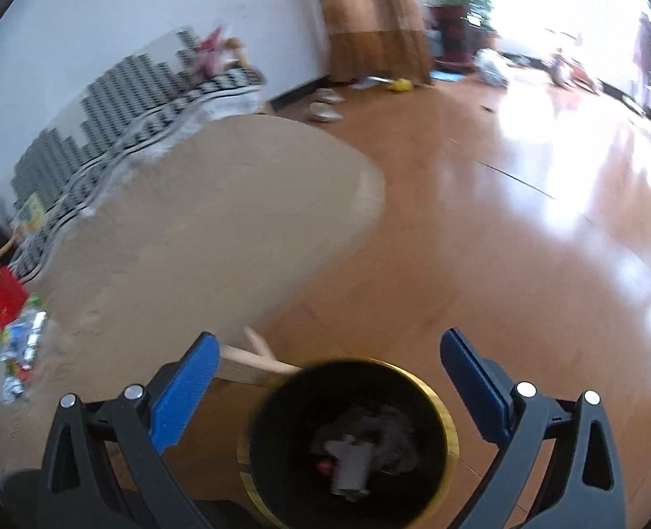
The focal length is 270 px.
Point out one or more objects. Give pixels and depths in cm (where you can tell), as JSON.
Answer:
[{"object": "pale wooden leg", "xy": [257, 358]}, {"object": "wood floor", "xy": [529, 256], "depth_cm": 61.0}]

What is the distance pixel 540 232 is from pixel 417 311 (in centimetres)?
48.7

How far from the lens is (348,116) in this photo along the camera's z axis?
1.409 meters

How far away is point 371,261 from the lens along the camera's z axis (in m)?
0.748

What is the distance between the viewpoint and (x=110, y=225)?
1.196ft

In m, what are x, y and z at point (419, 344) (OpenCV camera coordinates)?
(0.211, 0.182, 0.571)

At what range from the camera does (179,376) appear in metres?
0.076

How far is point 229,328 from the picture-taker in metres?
0.170

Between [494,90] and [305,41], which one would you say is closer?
[494,90]

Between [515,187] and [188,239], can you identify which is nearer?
[188,239]

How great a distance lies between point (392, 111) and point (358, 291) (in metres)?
1.146

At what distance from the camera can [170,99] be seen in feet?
3.686

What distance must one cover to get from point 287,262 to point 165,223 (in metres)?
0.194

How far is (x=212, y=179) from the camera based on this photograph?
12.05 inches

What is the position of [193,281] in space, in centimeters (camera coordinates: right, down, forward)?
(-10.6, 1.4, 20.0)

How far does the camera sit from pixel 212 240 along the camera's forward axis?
0.735ft

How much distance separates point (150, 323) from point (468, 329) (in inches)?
23.98
